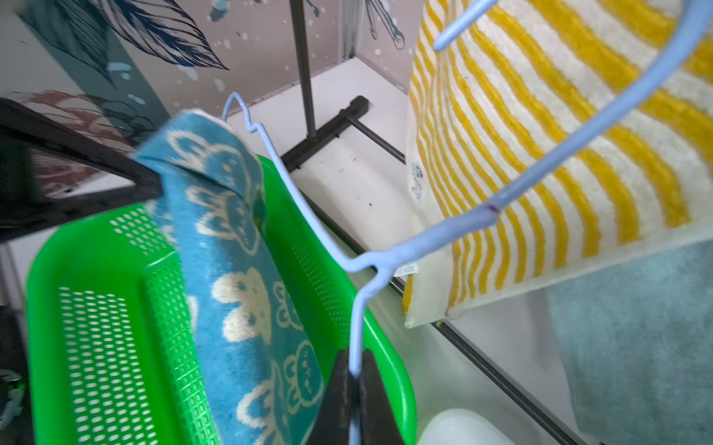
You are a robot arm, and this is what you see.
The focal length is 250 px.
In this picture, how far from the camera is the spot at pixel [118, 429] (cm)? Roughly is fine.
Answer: about 23 cm
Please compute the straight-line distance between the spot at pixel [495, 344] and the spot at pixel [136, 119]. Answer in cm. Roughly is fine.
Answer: about 69 cm
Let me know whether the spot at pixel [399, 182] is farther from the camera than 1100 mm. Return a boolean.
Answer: false
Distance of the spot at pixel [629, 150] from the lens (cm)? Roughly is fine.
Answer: about 10 cm
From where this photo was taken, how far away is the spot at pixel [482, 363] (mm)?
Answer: about 321 mm
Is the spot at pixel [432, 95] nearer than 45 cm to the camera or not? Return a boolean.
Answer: true
